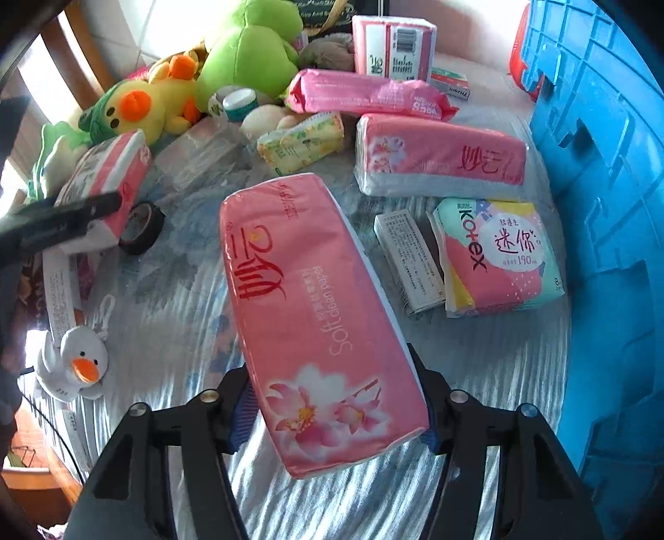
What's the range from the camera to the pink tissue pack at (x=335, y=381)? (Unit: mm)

About 77 mm.

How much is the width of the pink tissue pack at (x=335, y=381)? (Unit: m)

About 0.053 m.

